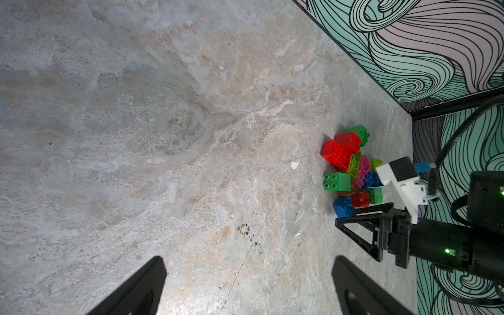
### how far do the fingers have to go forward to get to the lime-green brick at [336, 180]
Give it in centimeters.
About 22.3 centimeters along the axis.

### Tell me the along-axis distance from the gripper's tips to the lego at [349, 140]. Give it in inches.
That'd be 11.0 inches.

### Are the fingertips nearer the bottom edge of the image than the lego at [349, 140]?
Yep.

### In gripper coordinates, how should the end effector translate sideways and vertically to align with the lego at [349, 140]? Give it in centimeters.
You'd move 20.7 centimeters right and 4.1 centimeters down.

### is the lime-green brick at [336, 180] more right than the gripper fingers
yep

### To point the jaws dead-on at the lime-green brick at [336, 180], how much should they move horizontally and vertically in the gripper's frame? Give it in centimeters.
Go 16.9 centimeters right and 9.7 centimeters down.

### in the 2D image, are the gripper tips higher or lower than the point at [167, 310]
In the 2D image, the gripper tips appear higher than the point at [167, 310].

